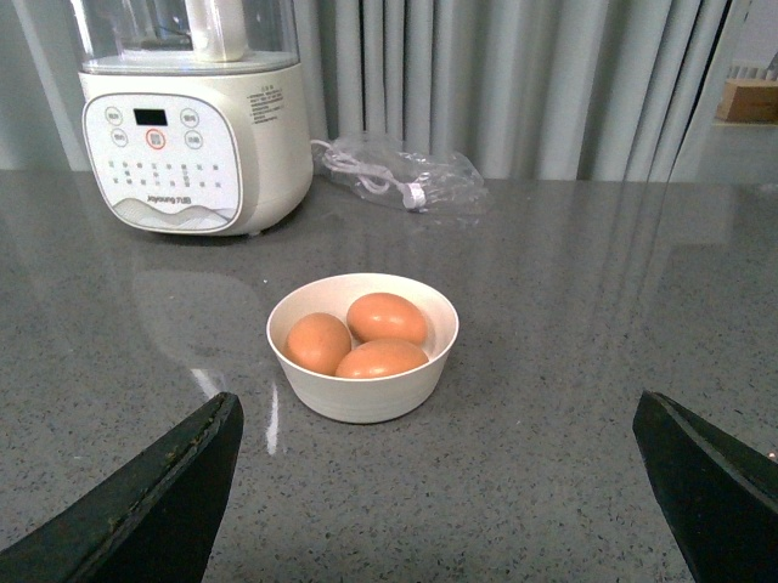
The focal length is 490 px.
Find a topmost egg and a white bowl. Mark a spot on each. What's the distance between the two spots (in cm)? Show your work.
Topmost egg: pixel (382, 315), depth: about 32.7 cm
White bowl: pixel (342, 400), depth: about 26.9 cm
Difference in the image plane: about 5.0 cm
Depth difference = 32.7 - 26.9 = 5.8 cm
Distance = sqrt(difference in the image plane^2 + depth difference^2) = sqrt(5.0^2 + 5.8^2) = 7.7 cm
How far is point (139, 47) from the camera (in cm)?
48.2
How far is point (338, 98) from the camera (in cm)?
68.6
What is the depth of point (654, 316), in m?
0.393
